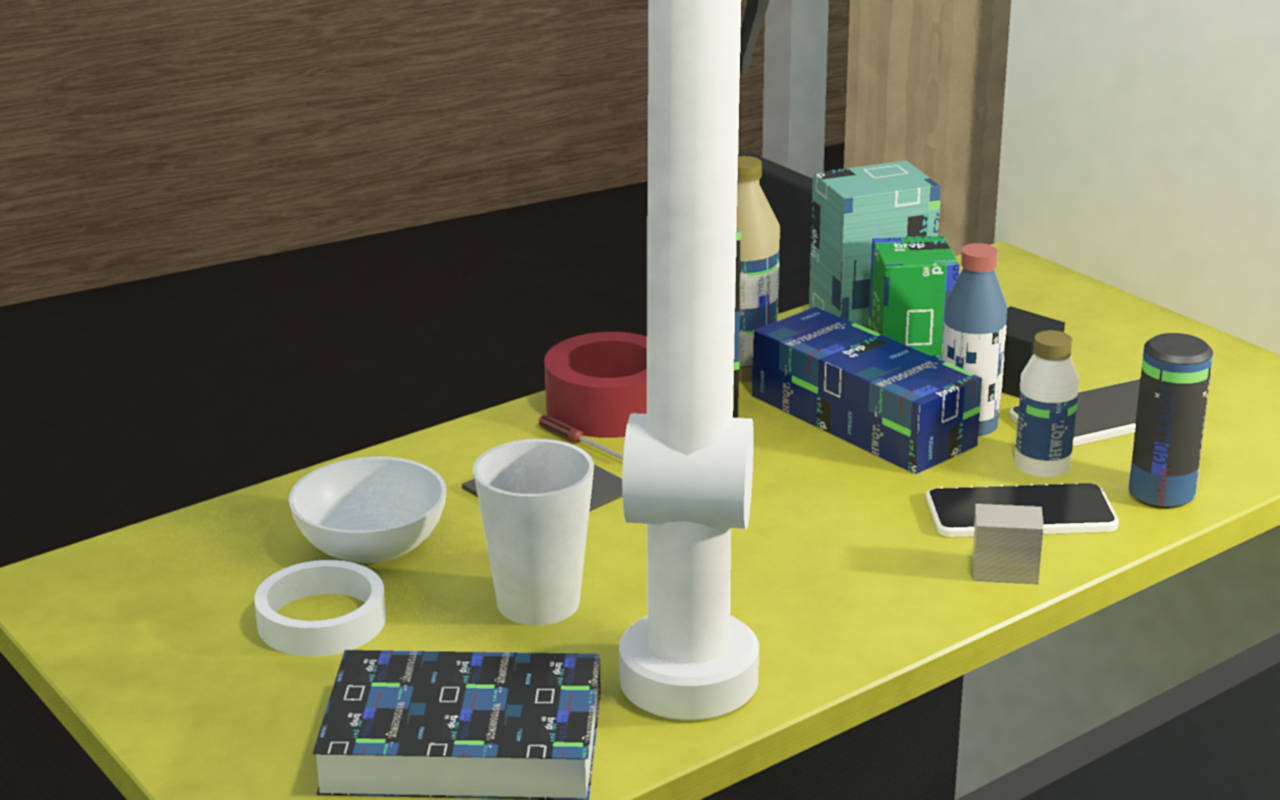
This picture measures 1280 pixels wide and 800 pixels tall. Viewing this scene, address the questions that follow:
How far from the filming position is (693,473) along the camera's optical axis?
133.8 centimetres

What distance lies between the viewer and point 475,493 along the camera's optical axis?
169.1cm

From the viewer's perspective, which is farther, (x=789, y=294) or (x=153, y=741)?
(x=789, y=294)

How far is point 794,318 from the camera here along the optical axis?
184.3 centimetres

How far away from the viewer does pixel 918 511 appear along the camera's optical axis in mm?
1664

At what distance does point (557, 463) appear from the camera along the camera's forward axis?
1.533 metres

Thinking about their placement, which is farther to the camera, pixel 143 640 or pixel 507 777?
pixel 143 640

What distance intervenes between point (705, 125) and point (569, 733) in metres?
0.398

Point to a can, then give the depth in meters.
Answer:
[1170, 419], 1.625 meters

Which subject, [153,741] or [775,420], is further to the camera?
[775,420]

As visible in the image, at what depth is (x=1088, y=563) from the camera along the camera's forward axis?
1.590 m

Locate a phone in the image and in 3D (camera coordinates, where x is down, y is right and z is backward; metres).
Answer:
[1054,501], at (0.081, 0.330, -1.659)

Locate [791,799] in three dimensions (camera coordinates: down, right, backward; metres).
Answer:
(0.549, 0.208, -2.870)

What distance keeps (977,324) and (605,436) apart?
1.074 feet

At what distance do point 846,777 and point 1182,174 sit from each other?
123.1 cm

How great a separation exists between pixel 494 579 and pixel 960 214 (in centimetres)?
176.1

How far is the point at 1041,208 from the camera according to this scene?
6.937 ft

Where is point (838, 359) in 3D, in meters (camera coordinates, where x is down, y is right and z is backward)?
(-0.034, 0.168, -1.766)

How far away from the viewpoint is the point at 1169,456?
1.638m
